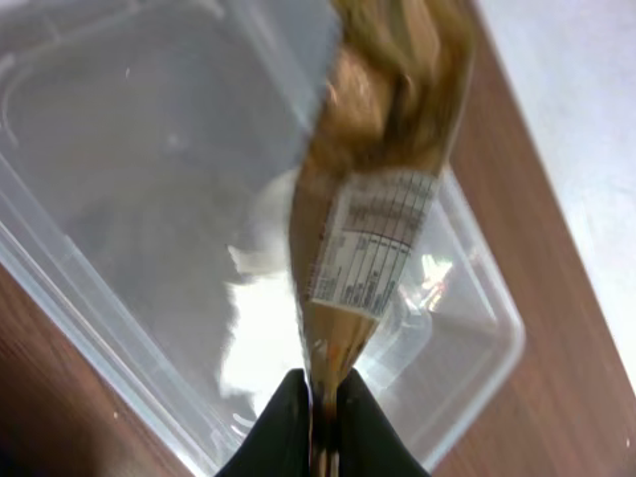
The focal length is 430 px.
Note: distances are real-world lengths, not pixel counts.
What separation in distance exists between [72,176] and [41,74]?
0.058m

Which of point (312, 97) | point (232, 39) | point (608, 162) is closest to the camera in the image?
point (232, 39)

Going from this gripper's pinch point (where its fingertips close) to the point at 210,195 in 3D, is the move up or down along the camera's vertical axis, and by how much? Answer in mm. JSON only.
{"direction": "up", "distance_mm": 62}

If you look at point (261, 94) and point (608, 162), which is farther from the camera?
point (608, 162)

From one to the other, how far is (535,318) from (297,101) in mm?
310

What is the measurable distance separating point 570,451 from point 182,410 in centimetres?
40.9

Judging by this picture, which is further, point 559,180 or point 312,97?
point 559,180

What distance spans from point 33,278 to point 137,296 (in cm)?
5.5

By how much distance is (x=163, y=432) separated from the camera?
0.899ft

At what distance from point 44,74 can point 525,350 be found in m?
0.441

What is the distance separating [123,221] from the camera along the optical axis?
0.853 ft

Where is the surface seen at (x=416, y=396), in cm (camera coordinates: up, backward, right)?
(-13.1, -35.4, 8.2)

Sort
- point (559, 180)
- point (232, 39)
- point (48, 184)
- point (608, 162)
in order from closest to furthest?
point (48, 184), point (232, 39), point (608, 162), point (559, 180)

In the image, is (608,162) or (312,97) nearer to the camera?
(312,97)

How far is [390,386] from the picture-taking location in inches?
13.41

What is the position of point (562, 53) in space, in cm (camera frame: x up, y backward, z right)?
(15.2, -34.7, 20.1)

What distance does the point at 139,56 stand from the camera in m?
0.261

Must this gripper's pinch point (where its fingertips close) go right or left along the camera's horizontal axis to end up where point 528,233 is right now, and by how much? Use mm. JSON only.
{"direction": "right", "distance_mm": 201}

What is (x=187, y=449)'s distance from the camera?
0.280m

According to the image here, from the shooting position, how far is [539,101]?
0.387 metres

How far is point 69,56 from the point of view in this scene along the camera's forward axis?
245mm

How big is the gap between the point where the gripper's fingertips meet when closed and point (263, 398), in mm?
220

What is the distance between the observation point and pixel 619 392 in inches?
18.81

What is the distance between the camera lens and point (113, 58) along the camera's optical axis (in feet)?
0.835

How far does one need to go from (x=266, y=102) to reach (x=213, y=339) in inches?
6.41

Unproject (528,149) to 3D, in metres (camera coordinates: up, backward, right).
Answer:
(0.085, -0.405, 0.200)

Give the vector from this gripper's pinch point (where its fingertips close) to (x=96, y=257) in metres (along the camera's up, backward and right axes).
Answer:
(0.023, -0.159, -0.131)
